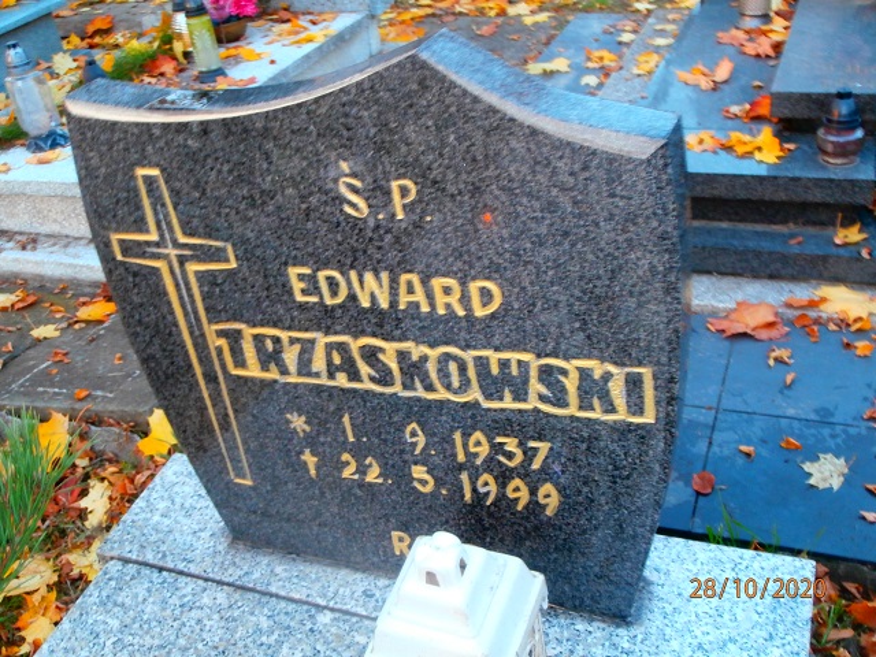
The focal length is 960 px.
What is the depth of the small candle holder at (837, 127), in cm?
201.8
